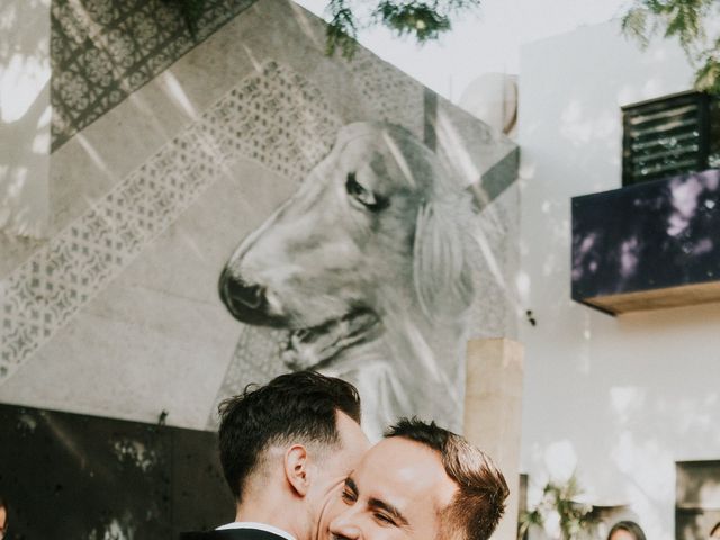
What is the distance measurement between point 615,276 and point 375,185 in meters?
2.63

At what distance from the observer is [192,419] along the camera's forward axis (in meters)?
8.93

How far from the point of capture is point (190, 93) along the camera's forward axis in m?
9.27

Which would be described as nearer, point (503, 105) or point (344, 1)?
point (344, 1)

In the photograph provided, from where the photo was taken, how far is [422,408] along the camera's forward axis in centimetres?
1098

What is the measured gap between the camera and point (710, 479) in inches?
432

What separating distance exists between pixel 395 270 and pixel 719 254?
118 inches

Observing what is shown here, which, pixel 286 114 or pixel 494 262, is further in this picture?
pixel 494 262

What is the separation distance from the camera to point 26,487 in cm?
761

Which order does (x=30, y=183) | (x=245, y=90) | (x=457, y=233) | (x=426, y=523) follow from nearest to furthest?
(x=426, y=523)
(x=30, y=183)
(x=245, y=90)
(x=457, y=233)

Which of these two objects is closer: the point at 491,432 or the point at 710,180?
the point at 491,432

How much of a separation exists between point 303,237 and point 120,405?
2.39 meters

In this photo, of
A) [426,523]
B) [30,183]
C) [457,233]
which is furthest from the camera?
[457,233]

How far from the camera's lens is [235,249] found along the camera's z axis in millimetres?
9477

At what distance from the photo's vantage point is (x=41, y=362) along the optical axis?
8.00 meters

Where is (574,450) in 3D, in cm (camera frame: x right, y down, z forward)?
(222, 187, 1191)

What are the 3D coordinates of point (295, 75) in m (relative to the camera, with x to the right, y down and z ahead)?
(-0.57, -1.72, 10.17)

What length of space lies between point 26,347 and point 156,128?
2086 millimetres

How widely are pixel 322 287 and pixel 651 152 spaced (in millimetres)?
4117

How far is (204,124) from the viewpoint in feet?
30.6

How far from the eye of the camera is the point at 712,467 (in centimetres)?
1100

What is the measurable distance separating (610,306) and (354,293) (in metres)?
3.05

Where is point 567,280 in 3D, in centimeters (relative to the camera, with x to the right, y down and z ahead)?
(223, 11, 1235)
